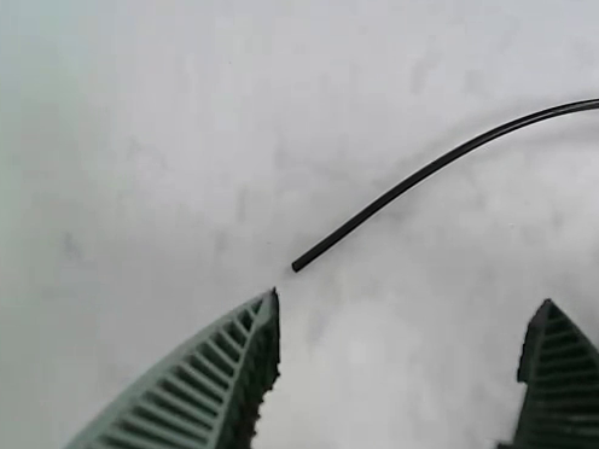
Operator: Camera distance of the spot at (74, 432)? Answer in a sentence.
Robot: Looking through the camera, the spot at (74, 432) is about 17.4cm away.
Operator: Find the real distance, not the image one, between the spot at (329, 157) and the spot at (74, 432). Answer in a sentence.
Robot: The 3D distance between the spot at (329, 157) and the spot at (74, 432) comes to 11.8cm.
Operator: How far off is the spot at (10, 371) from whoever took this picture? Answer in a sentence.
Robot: The spot at (10, 371) sits 17.9cm from the camera.
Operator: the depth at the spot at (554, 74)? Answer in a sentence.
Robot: The distance between the camera and the spot at (554, 74) comes out to 18.0cm.
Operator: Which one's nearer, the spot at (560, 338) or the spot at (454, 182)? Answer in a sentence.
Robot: The spot at (560, 338) and the spot at (454, 182) differ in depth, and the closer of them is the spot at (560, 338).
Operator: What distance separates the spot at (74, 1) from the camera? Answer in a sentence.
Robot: Along the camera's viewing axis, the spot at (74, 1) is 19.9cm out.
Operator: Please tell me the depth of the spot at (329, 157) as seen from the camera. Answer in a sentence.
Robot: Seen from the camera, the spot at (329, 157) lies at a depth of 18.2cm.
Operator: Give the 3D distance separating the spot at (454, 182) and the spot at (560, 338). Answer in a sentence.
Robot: Measured in 3D, the distance from the spot at (454, 182) to the spot at (560, 338) is 7.7cm.
